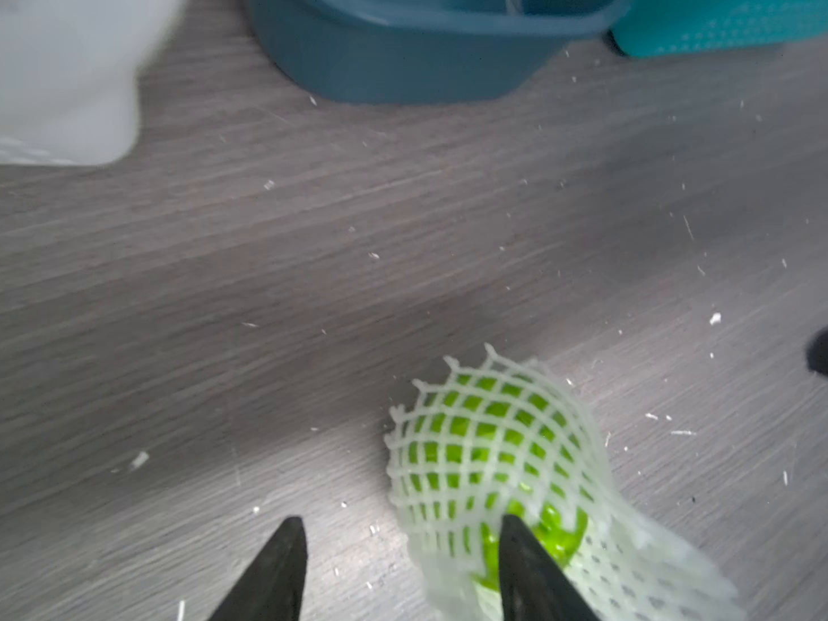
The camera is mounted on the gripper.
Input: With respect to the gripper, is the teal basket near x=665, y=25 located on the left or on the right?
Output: Right.
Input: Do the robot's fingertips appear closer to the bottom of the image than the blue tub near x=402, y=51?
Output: Yes.
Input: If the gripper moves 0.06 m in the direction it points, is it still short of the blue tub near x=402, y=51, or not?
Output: Yes.
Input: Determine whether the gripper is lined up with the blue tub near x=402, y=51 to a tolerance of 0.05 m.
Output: No.
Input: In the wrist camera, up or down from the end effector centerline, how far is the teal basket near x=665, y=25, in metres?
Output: Up by 0.129 m.
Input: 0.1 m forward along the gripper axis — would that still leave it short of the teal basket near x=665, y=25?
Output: Yes.
